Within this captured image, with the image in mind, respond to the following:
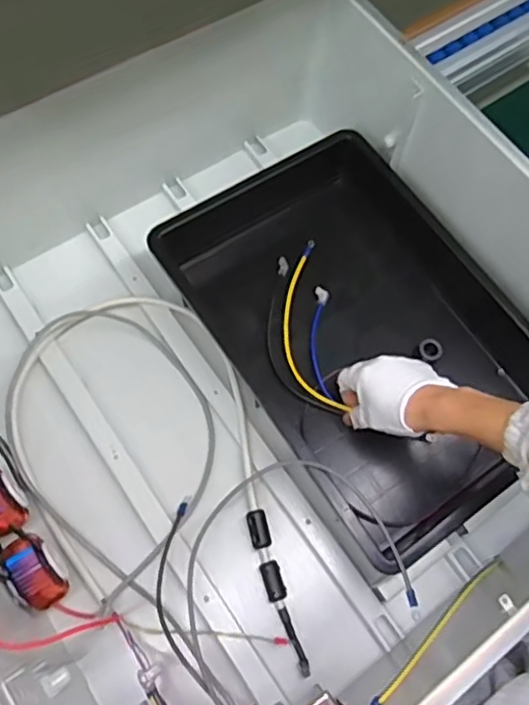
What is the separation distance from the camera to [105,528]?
2.161 feet

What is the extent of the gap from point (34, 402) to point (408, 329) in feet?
1.415

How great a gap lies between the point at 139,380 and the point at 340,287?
258mm

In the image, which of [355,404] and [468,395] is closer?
[468,395]

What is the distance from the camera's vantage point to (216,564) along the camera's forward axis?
2.124 feet

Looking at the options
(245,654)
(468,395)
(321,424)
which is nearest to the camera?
(468,395)

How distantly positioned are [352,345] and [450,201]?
7.84 inches

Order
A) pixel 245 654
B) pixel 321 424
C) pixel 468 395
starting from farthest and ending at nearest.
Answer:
pixel 321 424 > pixel 245 654 > pixel 468 395

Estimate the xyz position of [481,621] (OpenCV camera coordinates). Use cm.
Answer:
(20.7, 25.6, 59.4)

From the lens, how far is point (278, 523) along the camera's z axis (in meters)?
0.669

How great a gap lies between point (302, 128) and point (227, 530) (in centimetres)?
53.7

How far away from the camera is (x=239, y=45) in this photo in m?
0.756

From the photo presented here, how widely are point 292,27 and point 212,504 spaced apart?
0.553 meters

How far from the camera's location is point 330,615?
642 mm

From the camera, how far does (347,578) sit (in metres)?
0.647

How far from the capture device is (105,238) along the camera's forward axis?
78.7 cm

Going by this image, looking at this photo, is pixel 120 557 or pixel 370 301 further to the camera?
pixel 370 301

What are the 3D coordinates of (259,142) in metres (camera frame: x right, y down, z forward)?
(-0.006, -0.285, 0.852)

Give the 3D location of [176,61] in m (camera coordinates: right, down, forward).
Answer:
(-0.105, -0.350, 0.757)

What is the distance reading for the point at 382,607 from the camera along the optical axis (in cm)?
63.5

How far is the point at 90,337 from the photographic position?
2.379 feet

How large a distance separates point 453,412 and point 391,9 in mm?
2064
